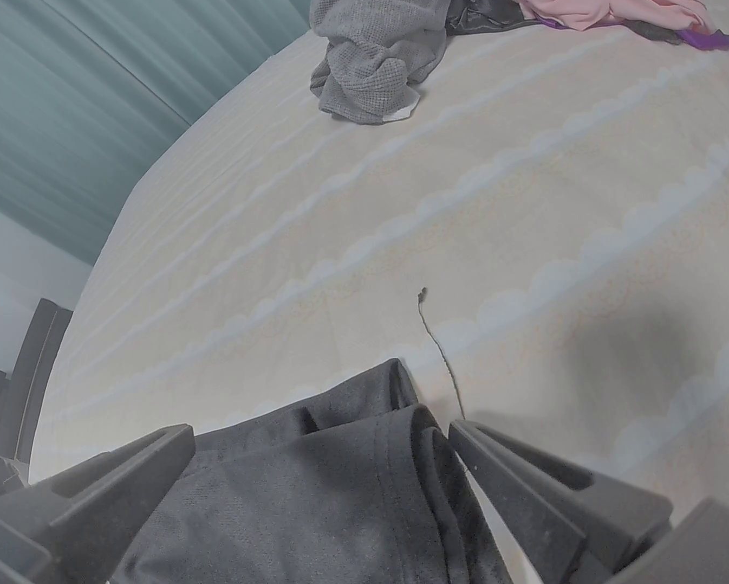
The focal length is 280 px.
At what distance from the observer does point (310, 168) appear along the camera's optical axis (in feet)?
0.821

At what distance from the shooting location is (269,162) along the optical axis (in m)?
0.301

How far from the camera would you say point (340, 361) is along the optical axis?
0.487 feet

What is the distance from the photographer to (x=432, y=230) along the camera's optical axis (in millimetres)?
160

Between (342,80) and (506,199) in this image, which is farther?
(342,80)

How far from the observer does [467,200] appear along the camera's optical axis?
0.158 m

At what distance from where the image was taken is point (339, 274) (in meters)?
0.176

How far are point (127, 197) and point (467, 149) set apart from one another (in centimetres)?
205.6

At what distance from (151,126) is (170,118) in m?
0.123

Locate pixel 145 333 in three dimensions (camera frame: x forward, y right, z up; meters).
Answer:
(0.271, -0.259, -0.052)

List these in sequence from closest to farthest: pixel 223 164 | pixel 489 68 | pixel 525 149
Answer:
pixel 525 149
pixel 489 68
pixel 223 164

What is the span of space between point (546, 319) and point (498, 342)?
0.076ft

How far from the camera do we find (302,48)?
60.7cm

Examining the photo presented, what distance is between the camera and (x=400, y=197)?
182 mm

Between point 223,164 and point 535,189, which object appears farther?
point 223,164

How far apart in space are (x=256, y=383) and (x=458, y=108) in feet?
0.827

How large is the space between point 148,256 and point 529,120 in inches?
20.90

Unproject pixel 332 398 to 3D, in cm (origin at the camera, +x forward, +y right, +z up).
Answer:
(12.5, -1.4, -4.9)

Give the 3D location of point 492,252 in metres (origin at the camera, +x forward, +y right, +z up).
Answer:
(0.138, 0.065, 0.020)

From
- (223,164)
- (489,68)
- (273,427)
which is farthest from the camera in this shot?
(223,164)

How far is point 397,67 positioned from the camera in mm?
191

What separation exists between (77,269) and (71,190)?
76.8 centimetres

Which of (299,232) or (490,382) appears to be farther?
(299,232)
